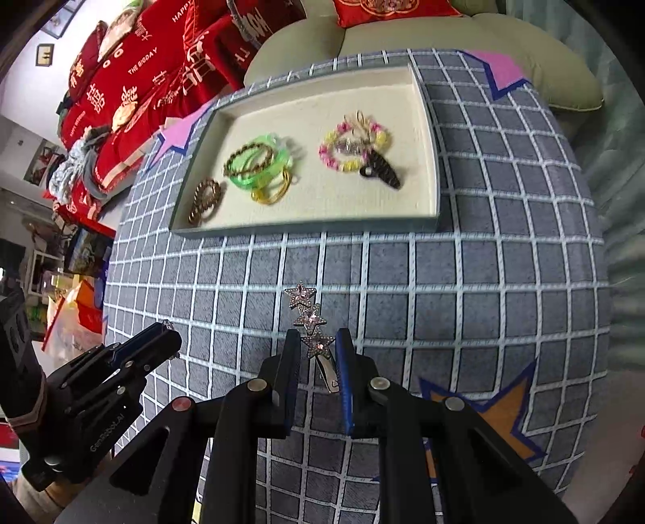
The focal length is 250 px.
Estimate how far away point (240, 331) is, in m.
0.23
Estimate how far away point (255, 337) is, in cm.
22.2
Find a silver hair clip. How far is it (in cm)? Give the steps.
Location: (310, 319)
Opposite edges: (296, 286), (337, 391)
Apparent span = sqrt((337 - 296)^2 + (391 - 286)^2) = 113 px
Physical span: about 6.1 cm
Depth = focal length * physical span / apparent span = 250 * 6.1 / 113 = 13.5 cm
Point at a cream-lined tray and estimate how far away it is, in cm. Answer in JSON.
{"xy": [323, 199], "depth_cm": 22.3}
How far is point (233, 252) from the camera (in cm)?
25.2
